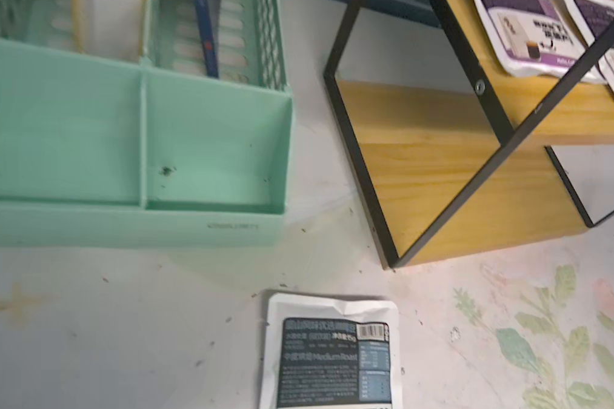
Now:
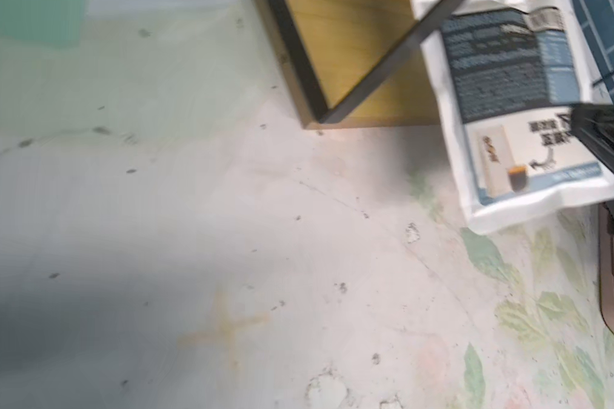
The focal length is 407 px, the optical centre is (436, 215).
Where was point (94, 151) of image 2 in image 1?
[280, 296]
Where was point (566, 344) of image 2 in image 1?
out of view
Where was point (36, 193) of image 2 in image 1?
[258, 319]
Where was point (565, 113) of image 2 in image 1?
moved
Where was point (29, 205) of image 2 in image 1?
[255, 324]
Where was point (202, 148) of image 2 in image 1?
[328, 289]
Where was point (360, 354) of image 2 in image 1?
out of view
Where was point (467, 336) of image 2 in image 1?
out of view
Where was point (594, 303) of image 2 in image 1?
out of view
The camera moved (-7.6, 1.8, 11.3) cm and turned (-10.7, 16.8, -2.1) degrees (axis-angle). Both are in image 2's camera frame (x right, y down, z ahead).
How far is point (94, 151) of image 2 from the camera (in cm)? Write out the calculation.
In image 1: (280, 296)
Lens distortion: small, but non-square pixels can throw off triangulation
Depth ≈ 14.2 cm
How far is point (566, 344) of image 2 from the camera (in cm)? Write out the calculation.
In image 1: out of view, so can't triangulate
Depth ≈ 31.7 cm
